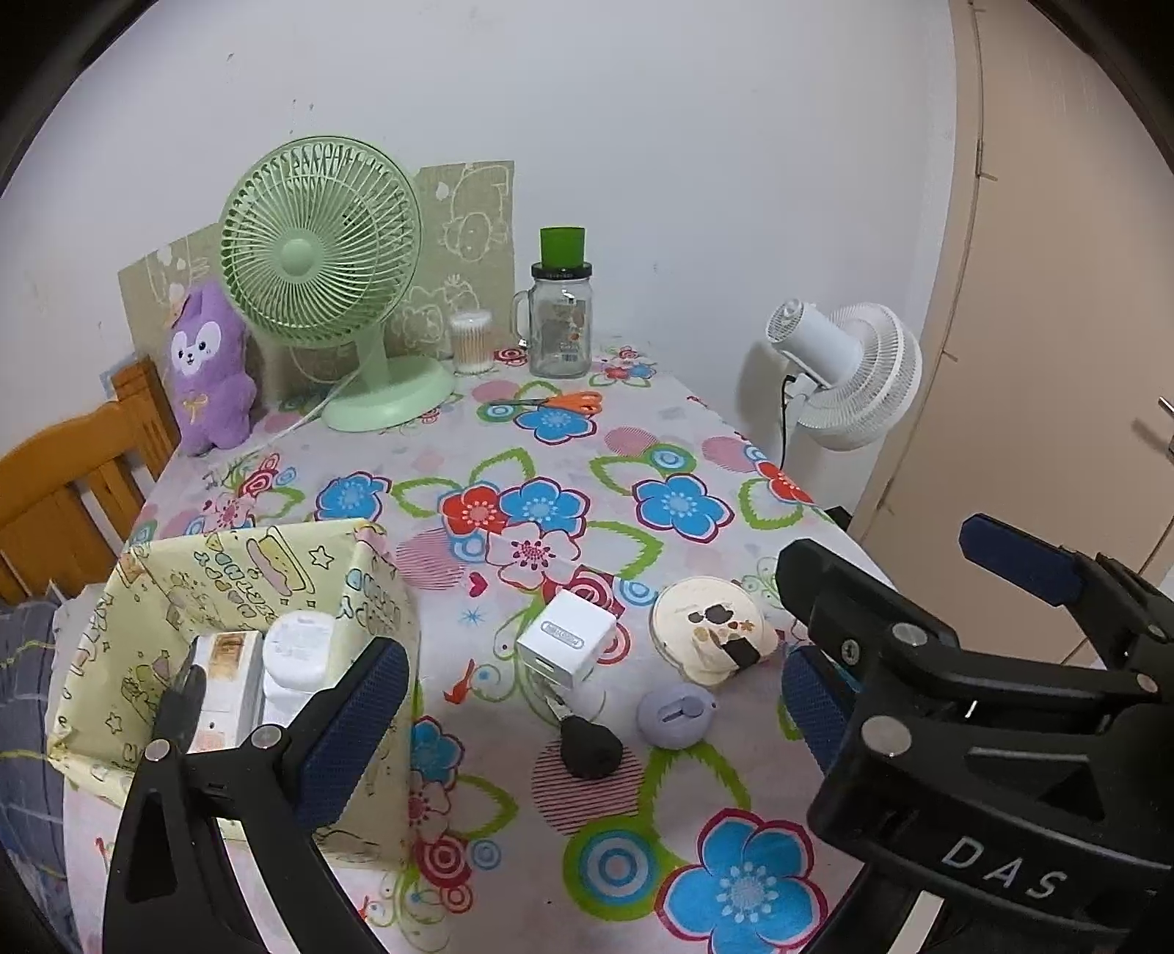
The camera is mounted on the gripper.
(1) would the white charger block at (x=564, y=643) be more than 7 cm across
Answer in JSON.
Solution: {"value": false}
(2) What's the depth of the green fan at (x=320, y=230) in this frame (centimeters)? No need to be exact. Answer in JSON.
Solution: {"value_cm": 27}
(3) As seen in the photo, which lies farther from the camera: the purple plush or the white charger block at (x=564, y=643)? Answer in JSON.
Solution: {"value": "purple plush"}
